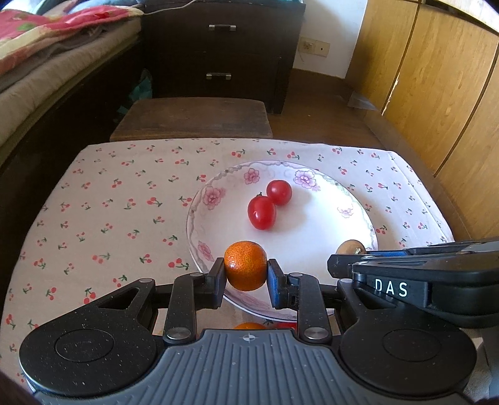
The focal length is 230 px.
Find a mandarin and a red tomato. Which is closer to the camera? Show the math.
Mandarin: pixel (245, 259), depth: about 13.9 cm
Red tomato: pixel (279, 192), depth: about 24.9 cm
Comparison: 13.9 < 24.9
Closer to the camera: mandarin
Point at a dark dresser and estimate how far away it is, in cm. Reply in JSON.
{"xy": [210, 48], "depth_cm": 68.1}
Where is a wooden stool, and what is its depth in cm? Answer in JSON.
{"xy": [175, 117], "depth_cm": 38.2}
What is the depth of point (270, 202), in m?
0.235
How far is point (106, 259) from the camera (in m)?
0.196
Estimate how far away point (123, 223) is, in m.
0.228
